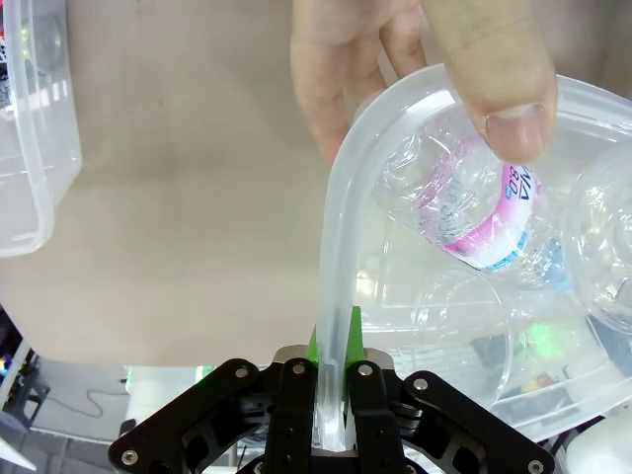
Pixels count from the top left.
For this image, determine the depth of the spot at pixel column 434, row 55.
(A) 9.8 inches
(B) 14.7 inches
A
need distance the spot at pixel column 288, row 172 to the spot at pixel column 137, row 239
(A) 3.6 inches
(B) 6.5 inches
B
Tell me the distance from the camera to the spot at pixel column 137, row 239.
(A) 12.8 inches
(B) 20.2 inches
A
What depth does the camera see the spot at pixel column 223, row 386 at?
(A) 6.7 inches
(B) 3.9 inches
B
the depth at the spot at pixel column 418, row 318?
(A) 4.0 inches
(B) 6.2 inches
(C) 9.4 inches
C
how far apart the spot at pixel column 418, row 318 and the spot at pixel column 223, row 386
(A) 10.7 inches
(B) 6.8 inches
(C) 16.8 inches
B
